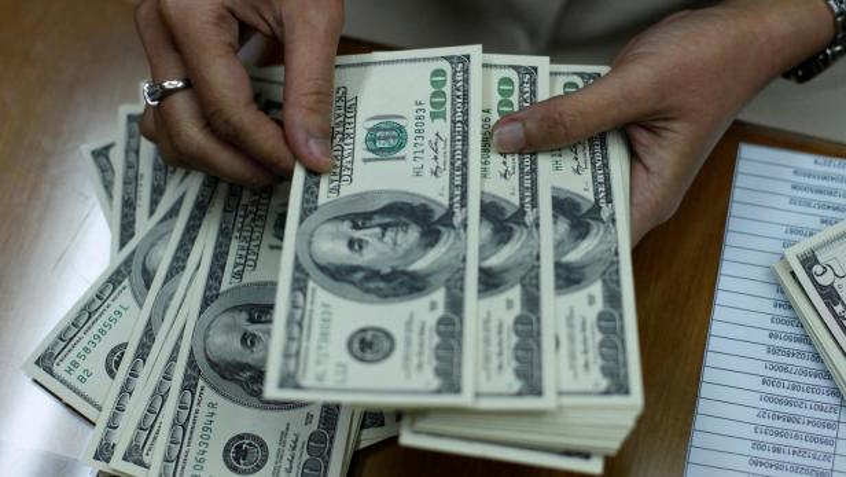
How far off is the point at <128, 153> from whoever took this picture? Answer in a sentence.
Its depth is about 22.2 inches.
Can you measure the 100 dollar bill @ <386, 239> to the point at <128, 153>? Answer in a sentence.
They're about 6.8 inches apart.
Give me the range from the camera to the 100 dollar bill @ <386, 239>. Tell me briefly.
Approximately 17.9 inches.
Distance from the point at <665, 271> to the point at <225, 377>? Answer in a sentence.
I get 7.9 inches.
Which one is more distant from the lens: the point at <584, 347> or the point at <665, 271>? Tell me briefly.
The point at <665, 271>, I'd say.
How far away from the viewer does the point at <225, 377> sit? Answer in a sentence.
I'd estimate 19.7 inches.
